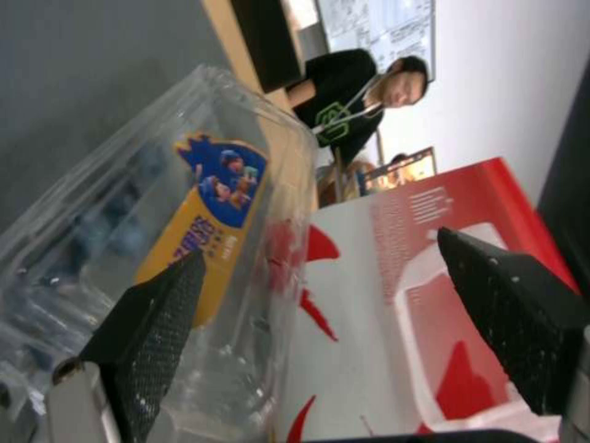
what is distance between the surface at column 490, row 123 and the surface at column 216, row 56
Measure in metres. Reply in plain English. About 3.27 m apart.
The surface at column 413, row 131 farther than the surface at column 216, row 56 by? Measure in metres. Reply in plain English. 2.56 m more distance.
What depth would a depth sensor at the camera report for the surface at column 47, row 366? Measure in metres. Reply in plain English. It's about 0.13 m away.
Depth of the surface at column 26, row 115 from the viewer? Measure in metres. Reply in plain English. It's 0.14 m away.
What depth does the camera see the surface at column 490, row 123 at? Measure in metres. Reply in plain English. About 2.86 m.
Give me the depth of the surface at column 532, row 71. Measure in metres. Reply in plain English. Close to 2.60 m.
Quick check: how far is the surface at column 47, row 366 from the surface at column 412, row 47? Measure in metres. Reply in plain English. Straight line: 2.91 m.
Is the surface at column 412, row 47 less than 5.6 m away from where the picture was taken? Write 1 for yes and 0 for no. 1
